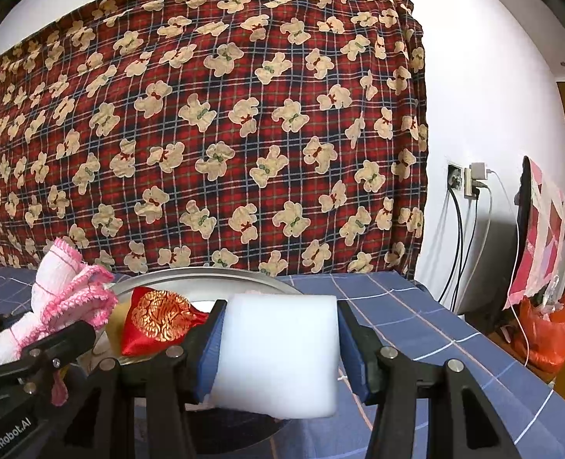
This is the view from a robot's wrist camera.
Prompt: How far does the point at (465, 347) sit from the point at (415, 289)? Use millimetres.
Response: 208 millimetres.

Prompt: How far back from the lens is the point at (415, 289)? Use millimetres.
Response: 436 millimetres.

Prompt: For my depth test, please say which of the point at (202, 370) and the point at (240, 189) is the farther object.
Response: The point at (240, 189).

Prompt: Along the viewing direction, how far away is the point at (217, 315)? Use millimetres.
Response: 99 millimetres.

